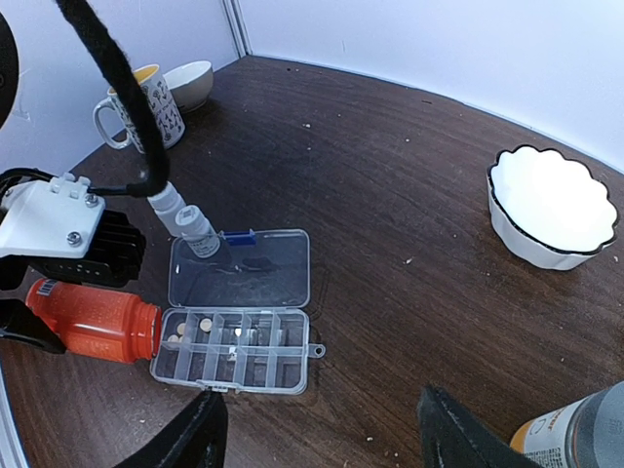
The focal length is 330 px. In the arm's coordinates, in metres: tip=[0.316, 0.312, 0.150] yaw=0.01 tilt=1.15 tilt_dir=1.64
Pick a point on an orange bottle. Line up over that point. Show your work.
Orange bottle: pixel (102, 324)
Where the gripper would land: (350, 444)
Offset right in the image: about -0.156 m
Offset up in the image: about 0.057 m
Image right, in the arm's axes = (cos(yaw), sin(yaw)) = (cos(0.01), sin(0.01)) = (1.000, 0.010)
Image up, in the arm's axes = (-sin(yaw), cos(yaw)) = (-0.010, 1.000)
Move = offset right * image right + offset up * image up = -0.156 * (1.000, 0.010) + 0.057 * (-0.010, 1.000) = (-0.157, 0.055) m
Target = tip + move = (0.316, 0.312) + (-0.157, 0.055) = (0.159, 0.367) m
Length of the move = sqrt((-0.157)^2 + 0.055^2) = 0.166 m
Lined up to begin with (within 0.02 m)? 0.166 >= 0.02, so no
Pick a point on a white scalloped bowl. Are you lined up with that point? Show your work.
White scalloped bowl: pixel (556, 218)
Where the gripper would land: (350, 444)
Offset right in the image: about 0.226 m
Offset up in the image: about 0.172 m
Image right, in the arm's axes = (cos(yaw), sin(yaw)) = (cos(0.01), sin(0.01)) = (1.000, 0.010)
Image up, in the arm's axes = (-sin(yaw), cos(yaw)) = (-0.010, 1.000)
Move = offset right * image right + offset up * image up = 0.226 * (1.000, 0.010) + 0.172 * (-0.010, 1.000) = (0.224, 0.174) m
Target = tip + move = (0.316, 0.312) + (0.224, 0.174) = (0.540, 0.486) m
Length of the move = sqrt(0.224^2 + 0.174^2) = 0.284 m
Lined up (within 0.02 m)? 0.284 >= 0.02, so no
